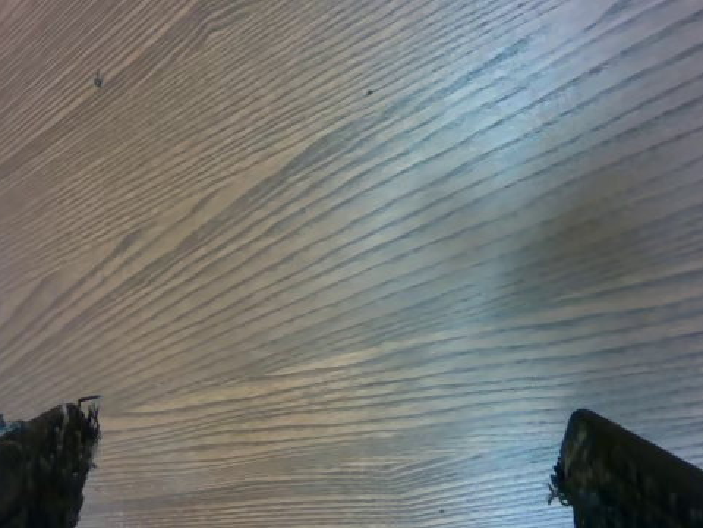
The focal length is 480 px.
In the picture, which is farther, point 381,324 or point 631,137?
point 381,324

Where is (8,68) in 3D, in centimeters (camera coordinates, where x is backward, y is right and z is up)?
(-33.6, -25.2, 14.4)

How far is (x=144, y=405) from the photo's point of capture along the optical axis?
35.2 cm

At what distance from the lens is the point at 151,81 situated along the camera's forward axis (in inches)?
11.56

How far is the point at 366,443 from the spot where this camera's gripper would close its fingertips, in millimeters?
208

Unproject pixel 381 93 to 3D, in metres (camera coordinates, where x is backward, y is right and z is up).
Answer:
(-0.245, 0.015, 0.088)

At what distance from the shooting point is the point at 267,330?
0.299 metres

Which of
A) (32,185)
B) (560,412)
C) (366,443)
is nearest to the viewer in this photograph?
(560,412)

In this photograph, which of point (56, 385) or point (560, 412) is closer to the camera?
point (560, 412)

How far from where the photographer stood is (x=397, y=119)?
24.4cm

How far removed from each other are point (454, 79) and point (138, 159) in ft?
0.681

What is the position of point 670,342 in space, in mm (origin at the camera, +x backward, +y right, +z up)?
(-221, 145, -36)

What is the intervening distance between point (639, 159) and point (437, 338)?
5.00 inches

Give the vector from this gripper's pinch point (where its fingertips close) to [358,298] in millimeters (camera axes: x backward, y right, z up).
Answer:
(-177, 7, 15)

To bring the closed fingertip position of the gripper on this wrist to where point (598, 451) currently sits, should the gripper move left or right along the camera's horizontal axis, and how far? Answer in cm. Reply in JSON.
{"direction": "right", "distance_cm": 4.8}

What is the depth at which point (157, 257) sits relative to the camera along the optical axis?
0.320 metres

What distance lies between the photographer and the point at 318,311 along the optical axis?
0.283 meters

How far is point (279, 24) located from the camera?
0.842 feet

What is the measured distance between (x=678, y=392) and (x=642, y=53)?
15.2cm

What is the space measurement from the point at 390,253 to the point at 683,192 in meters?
0.135

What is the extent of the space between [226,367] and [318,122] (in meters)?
0.171

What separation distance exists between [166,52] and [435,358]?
0.798 feet

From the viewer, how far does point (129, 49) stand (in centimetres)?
29.5

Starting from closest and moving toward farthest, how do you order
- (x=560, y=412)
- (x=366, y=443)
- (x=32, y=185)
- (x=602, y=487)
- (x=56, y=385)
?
(x=602, y=487) → (x=560, y=412) → (x=366, y=443) → (x=32, y=185) → (x=56, y=385)

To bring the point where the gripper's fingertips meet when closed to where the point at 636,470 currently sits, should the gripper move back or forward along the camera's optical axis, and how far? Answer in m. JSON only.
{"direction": "back", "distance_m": 0.019}

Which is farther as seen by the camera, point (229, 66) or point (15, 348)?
point (15, 348)

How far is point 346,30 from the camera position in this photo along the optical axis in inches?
9.63
